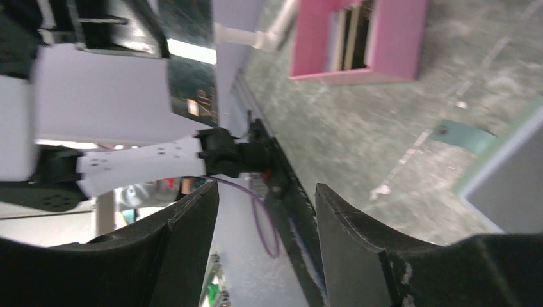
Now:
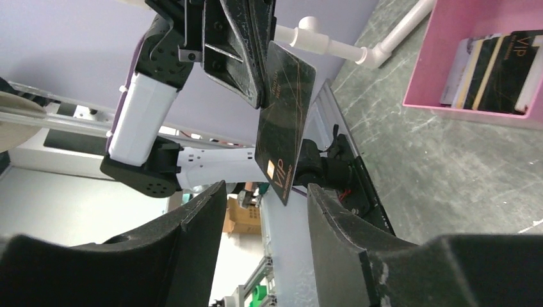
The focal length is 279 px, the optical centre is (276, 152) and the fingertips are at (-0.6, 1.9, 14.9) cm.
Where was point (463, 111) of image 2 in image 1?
[333, 74]
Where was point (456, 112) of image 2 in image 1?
[330, 76]
